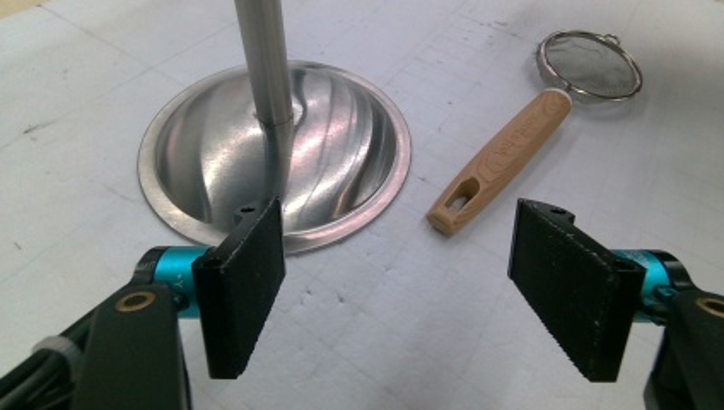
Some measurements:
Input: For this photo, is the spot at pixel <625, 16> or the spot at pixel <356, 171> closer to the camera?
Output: the spot at pixel <356, 171>
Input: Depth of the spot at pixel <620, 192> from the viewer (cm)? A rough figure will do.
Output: 21 cm
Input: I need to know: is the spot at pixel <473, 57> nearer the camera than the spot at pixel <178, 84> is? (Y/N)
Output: N
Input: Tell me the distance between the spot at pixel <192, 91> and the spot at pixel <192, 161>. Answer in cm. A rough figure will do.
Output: 6 cm
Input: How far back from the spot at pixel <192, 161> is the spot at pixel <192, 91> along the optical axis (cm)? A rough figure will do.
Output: 4 cm
